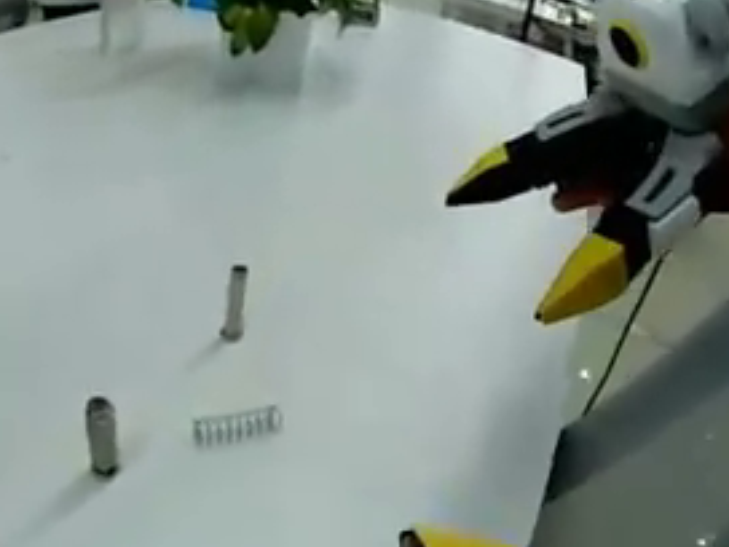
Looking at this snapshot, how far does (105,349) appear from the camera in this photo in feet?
1.148

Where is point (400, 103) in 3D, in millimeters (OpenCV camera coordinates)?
(68, -272, 898)

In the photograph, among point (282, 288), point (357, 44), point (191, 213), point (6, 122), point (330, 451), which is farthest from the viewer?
point (357, 44)

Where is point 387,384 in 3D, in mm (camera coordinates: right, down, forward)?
(18, 76, 388)

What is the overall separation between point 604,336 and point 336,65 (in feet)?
4.723

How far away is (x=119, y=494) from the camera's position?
269 millimetres

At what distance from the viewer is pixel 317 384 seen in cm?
37.2

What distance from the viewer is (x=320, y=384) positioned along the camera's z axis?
373 millimetres

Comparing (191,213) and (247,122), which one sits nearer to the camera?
(191,213)

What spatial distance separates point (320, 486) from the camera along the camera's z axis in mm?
309

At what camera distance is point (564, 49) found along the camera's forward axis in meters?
2.886

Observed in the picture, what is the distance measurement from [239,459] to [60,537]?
11.1 cm

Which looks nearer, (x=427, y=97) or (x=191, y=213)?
(x=191, y=213)

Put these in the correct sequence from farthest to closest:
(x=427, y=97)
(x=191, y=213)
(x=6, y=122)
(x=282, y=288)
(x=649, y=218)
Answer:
1. (x=427, y=97)
2. (x=6, y=122)
3. (x=191, y=213)
4. (x=282, y=288)
5. (x=649, y=218)

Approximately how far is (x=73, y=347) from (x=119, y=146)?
0.336 meters

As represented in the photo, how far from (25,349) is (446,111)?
75.9 cm

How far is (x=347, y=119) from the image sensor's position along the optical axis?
0.789m

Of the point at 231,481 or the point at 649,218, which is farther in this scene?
the point at 231,481

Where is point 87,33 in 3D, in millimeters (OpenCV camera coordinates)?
(-557, -520, 1020)

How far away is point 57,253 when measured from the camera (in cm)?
41.8

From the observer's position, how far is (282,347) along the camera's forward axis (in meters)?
0.394

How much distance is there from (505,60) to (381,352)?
4.069ft

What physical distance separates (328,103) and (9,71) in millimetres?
544
